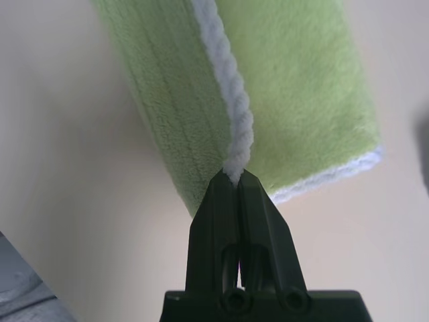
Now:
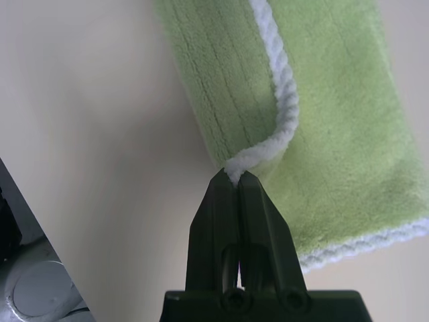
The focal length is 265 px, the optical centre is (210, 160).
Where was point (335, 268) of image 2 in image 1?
[285, 208]
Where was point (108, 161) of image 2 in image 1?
[34, 116]
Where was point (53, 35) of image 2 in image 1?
out of view
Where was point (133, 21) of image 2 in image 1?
out of view
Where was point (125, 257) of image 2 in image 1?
[69, 217]
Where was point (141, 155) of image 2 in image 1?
[71, 107]
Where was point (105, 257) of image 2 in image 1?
[48, 220]
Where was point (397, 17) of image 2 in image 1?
out of view
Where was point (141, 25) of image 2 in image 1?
out of view
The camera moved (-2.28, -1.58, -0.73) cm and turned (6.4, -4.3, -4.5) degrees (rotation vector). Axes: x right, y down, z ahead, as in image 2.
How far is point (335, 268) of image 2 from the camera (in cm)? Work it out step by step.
Match in image 1: (285, 208)
Lens distortion: small
Without the rotation = (285, 208) rotated by (-6.4, 4.3, 4.5) degrees = (304, 248)
Disparity in x = 304 − 335 = -31 px
Pixels from centre = 304 − 210 = 94 px
Depth = (focal length × move right − pixels from centre × move ahead) / disparity = (265 × (-2.28) − 94 × (-0.73)) / (-31) = (-604.2 − (-68.62)) / (-31) = -535.58 / (-31) = 17.3 cm
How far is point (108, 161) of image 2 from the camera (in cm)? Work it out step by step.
Match in image 1: (34, 116)
Lens distortion: small
Without the rotation = (34, 116) rotated by (-6.4, 4.3, 4.5) degrees = (66, 135)
Disparity in x = 66 − 108 = -42 px
Pixels from centre = 66 − 210 = -144 px
Depth = (focal length × move right − pixels from centre × move ahead) / disparity = (265 × (-2.28) − (-144) × (-0.73)) / (-42) = (-604.2 − 105.12) / (-42) = -709.32 / (-42) = 16.9 cm
